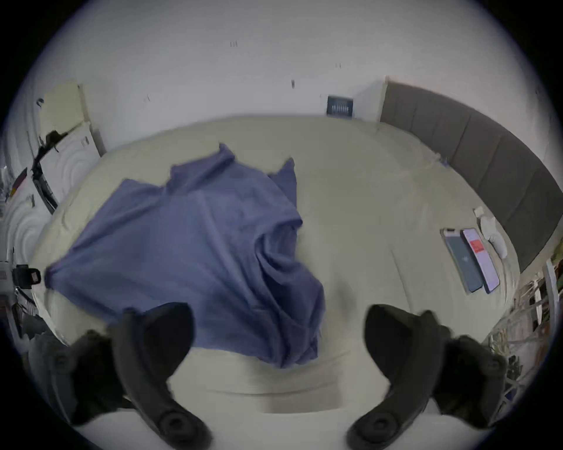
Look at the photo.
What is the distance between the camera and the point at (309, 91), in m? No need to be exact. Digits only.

0.79

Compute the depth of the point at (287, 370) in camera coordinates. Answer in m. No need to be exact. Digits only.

0.13

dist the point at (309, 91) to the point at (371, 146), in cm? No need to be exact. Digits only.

66

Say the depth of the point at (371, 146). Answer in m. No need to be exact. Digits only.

0.45

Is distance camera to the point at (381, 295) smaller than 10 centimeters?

nope

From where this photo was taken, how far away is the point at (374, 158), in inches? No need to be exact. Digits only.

15

